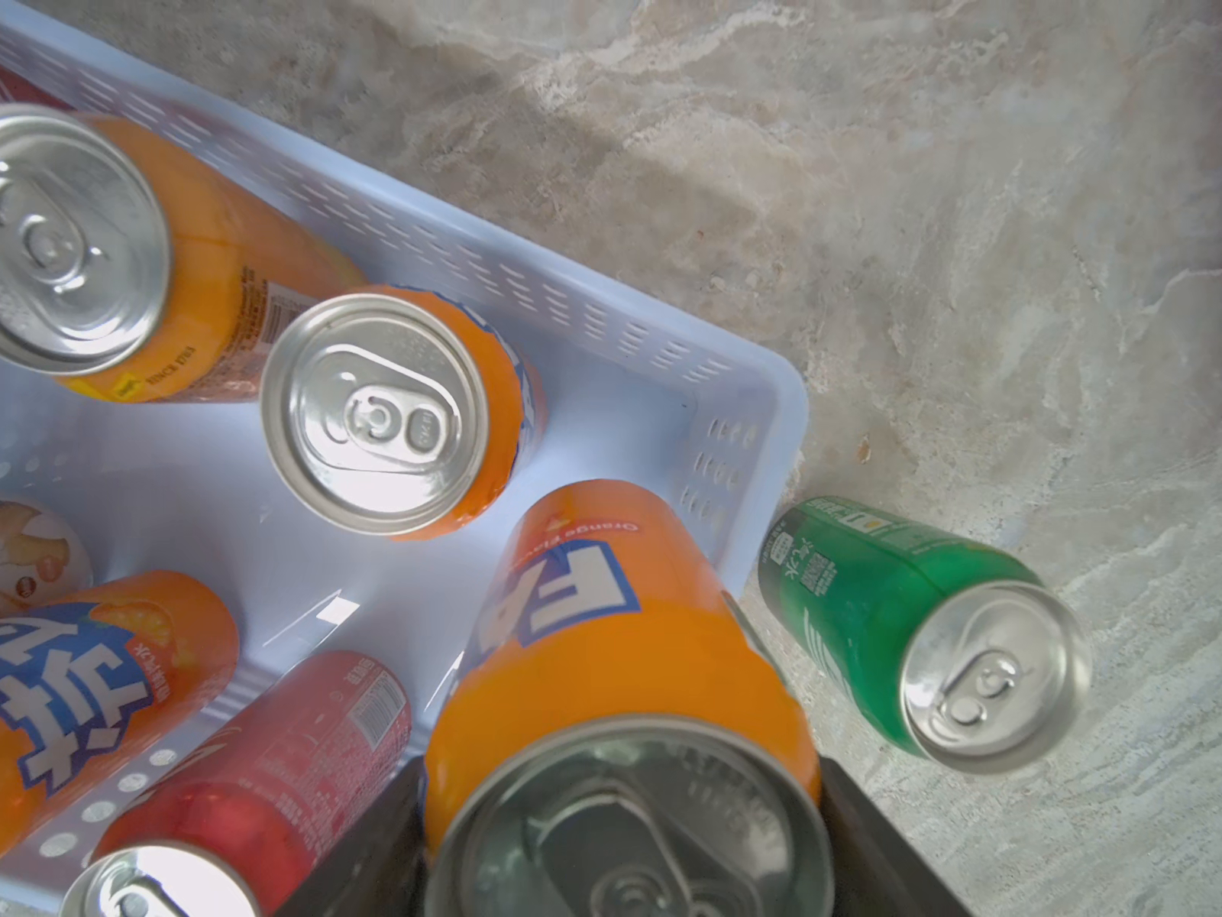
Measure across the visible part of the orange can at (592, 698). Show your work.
True span ≈ 5.3 cm
Endpoints: (451, 698), (793, 698)
Span in the image = 793 − 451 = 342 px
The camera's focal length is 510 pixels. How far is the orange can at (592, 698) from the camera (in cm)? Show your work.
Distance from the camera = focal length × true span / span in the image = 510 × 5.3 / 342 = 7.9 cm
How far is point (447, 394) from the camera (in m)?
0.127
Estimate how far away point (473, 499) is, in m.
0.134
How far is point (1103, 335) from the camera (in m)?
0.246
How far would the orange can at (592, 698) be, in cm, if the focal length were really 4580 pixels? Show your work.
Distance from the camera = focal length × true span / span in the image = 4580 × 5.3 / 342 = 71.0 cm
